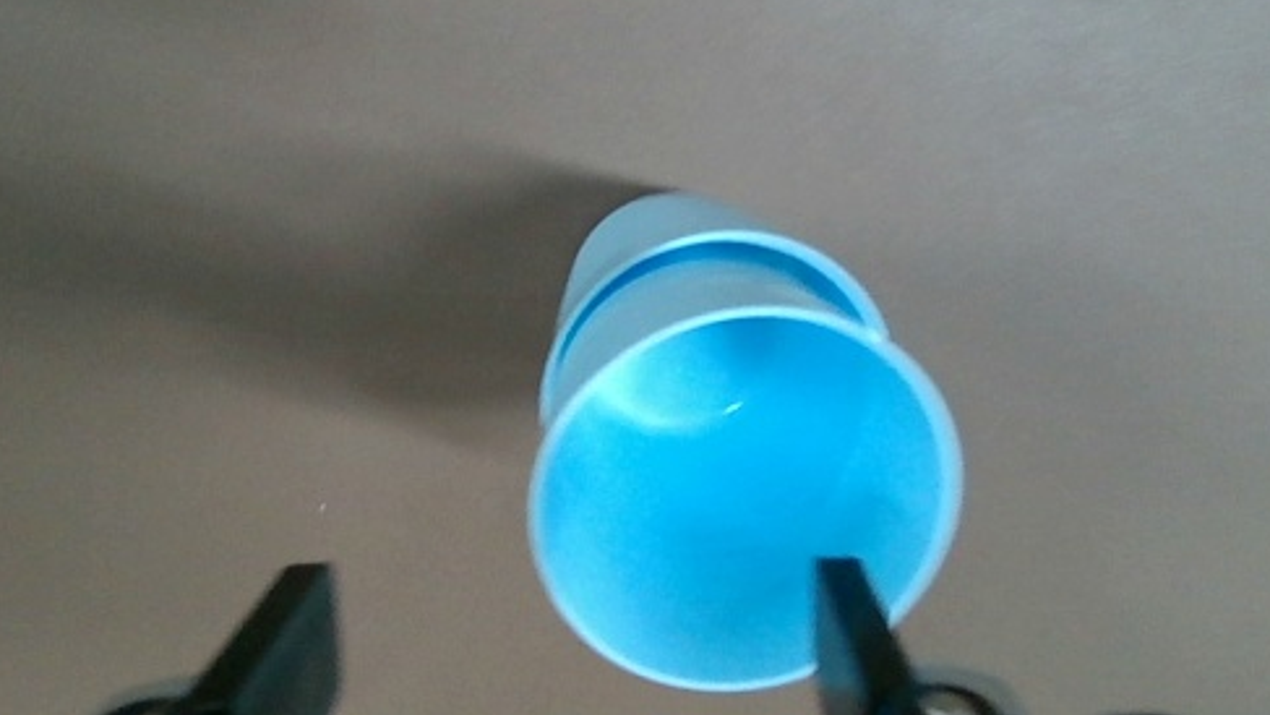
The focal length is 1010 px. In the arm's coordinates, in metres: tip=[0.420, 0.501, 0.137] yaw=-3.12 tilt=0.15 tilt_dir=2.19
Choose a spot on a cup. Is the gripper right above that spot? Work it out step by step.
Cup: at (747, 431)
Where the gripper would land: (568, 386)
Error right in the picture ≈ 0.048 m
Error up in the picture ≈ -0.022 m
Picture right, in the arm's axes = (cos(yaw), sin(yaw)) = (cos(-3.12), sin(-3.12)) = (-1.000, -0.022)
Picture up, in the arm's axes = (-sin(yaw), cos(yaw)) = (0.022, -1.000)
Move = error right × picture right + error up × picture up = 0.048 × (-1.000, -0.022) + (-0.022) × (0.022, -1.000) = (-0.048, 0.021) m
Target = tip + move = (0.420, 0.501) + (-0.048, 0.021) = (0.372, 0.522) m
Distance to move = √((-0.048)² + 0.021²) = 0.052 m
Lined up (within 0.02 m)? 0.052 ≥ 0.02, so no
